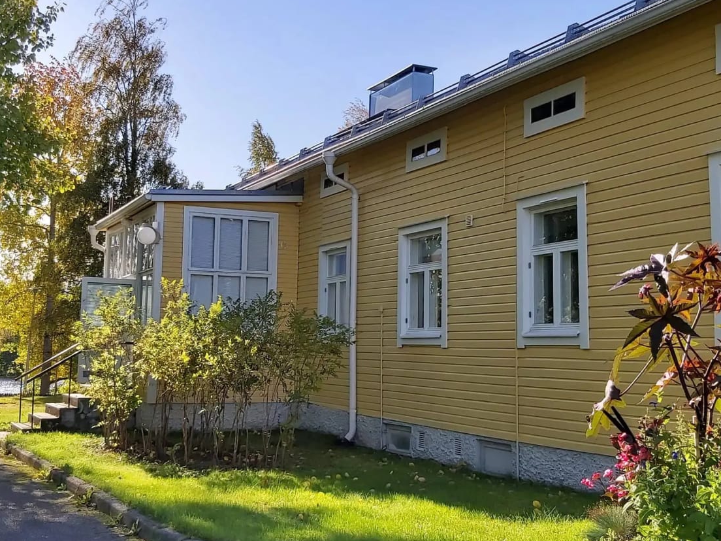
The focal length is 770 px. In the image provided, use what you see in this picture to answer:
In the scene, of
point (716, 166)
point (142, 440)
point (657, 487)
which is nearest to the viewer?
point (657, 487)

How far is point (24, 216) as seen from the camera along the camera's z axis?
72.7 feet

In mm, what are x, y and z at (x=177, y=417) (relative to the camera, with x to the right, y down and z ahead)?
(-3151, 2516, 13050)

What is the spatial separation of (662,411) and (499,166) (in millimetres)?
6375

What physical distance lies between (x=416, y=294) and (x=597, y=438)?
413 cm

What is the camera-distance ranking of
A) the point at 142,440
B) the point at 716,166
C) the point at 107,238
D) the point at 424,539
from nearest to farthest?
the point at 424,539 < the point at 716,166 < the point at 142,440 < the point at 107,238

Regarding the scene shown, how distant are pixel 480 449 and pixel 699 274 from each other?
6829mm

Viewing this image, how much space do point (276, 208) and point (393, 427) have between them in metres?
5.07

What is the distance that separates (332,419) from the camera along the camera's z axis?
1341cm

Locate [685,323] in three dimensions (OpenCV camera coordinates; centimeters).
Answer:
(142, 23, 342)

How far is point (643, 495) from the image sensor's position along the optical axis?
3.40 metres

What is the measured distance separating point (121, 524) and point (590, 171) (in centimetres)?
617

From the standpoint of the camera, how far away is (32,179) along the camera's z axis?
1402 centimetres

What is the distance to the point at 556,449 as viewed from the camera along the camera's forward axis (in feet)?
29.1

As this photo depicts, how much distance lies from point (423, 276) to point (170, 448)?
14.9 feet

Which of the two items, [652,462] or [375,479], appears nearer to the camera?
[652,462]

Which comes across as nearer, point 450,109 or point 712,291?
point 712,291

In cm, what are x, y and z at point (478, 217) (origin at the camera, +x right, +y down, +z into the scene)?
(158, -72, 1039)

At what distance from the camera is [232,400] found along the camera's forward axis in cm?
1369

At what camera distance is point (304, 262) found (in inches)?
576

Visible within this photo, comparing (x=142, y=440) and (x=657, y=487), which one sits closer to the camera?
(x=657, y=487)

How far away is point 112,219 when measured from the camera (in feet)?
56.4

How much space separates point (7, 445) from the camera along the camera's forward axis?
39.1ft
